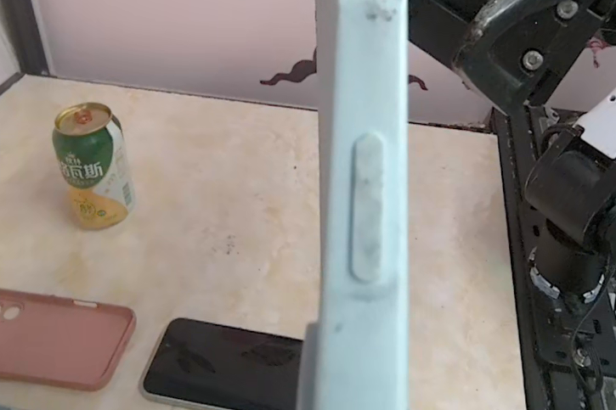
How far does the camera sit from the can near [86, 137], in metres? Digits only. 0.556
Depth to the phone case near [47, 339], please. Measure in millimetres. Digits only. 499
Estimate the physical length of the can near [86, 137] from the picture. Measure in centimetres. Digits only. 12.4
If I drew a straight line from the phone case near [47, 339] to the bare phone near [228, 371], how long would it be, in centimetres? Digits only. 16.5
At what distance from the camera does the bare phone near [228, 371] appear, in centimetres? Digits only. 47.7
